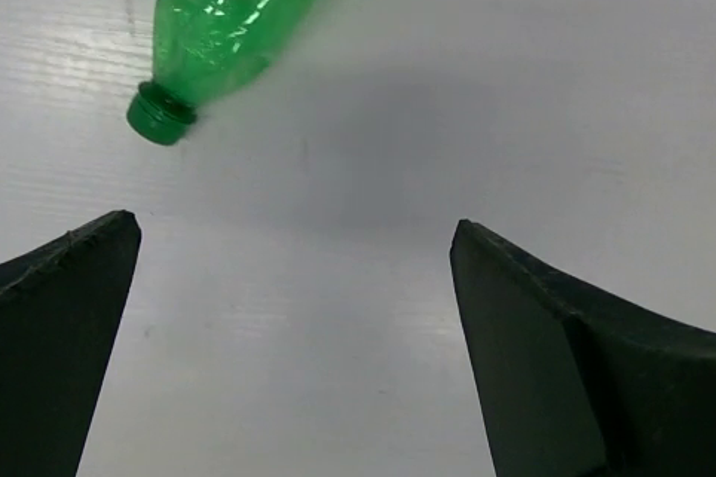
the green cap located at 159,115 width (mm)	28
